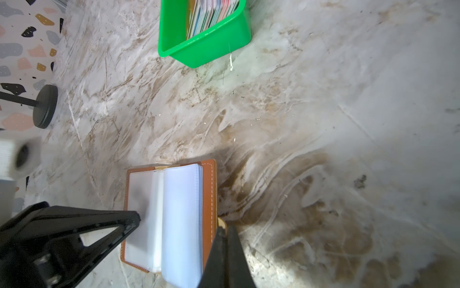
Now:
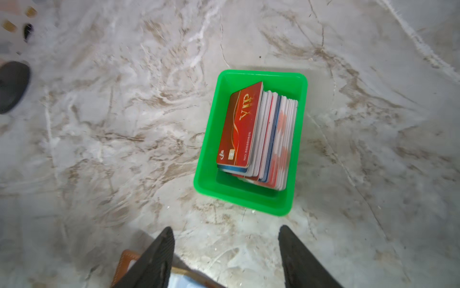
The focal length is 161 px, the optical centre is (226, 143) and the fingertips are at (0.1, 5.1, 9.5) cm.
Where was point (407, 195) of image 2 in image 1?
out of view
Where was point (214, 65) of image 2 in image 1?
out of view
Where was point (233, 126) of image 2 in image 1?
out of view
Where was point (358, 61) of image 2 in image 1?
out of view
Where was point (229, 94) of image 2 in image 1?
out of view
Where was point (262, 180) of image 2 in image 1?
[217, 7]
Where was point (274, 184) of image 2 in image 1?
[228, 2]
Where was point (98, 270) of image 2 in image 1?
[118, 197]
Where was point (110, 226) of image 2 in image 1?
[121, 158]
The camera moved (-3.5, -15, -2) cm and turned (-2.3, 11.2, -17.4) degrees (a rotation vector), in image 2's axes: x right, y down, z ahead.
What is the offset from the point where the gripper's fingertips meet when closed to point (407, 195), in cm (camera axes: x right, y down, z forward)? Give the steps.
Same point in image 1: out of view, so can't triangulate
Depth: about 15.4 cm
Right of the camera: about 17.3 cm
Down from the camera: about 4.7 cm
From the fingertips = (right, down, depth) - fingertips = (17.3, 4.7, 15.4) - (0.1, 5.1, 9.5) = (17.2, -0.4, 5.9) cm
Between the fingers? no
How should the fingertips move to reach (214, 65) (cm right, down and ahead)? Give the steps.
Same point in image 1: out of view, so can't triangulate
Depth: about 24.2 cm
Right of the camera: about -1.8 cm
Down from the camera: about -10.9 cm
From the fingertips = (right, down, depth) - fingertips = (-1.8, -10.9, 24.2) - (0.1, 5.1, 9.5) = (-1.9, -16.0, 14.7) cm
Between the fingers? no
